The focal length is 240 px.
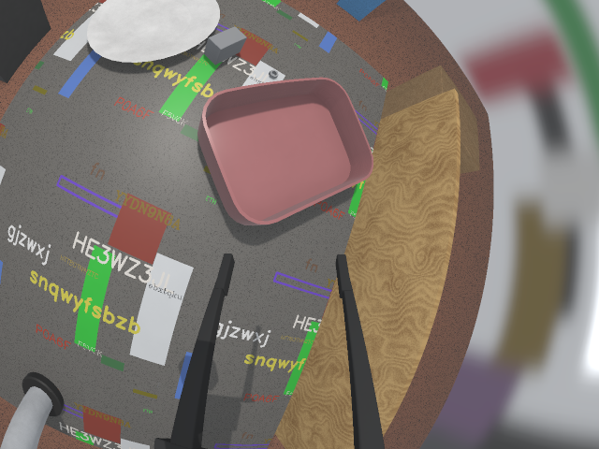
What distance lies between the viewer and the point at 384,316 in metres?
0.451

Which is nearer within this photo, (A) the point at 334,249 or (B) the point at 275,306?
(B) the point at 275,306

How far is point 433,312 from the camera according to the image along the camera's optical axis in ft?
1.204

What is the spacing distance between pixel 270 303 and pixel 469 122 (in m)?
2.062

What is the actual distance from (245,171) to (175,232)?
145 millimetres

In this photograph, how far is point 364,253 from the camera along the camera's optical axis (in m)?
0.584

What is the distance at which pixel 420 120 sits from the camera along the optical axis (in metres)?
0.576

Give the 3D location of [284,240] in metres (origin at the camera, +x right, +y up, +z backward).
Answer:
(-0.026, -0.028, -0.398)

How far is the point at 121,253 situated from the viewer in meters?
0.271

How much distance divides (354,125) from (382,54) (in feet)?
7.631

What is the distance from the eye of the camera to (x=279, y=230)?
39.5 centimetres

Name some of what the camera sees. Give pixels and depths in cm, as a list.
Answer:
- nut (273, 72): 39.0 cm
- plate (150, 28): 26.7 cm
- block (225, 45): 30.1 cm
- bin (282, 147): 39.7 cm

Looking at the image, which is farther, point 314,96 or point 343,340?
point 343,340

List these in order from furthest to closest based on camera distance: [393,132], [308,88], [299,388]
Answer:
[393,132] → [299,388] → [308,88]

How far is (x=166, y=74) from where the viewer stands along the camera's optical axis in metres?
0.297

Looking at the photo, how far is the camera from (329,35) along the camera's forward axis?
47.2 cm

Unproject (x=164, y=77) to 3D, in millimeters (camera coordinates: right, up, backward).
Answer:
(-226, 247, -296)

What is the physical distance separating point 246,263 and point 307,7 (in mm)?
2311
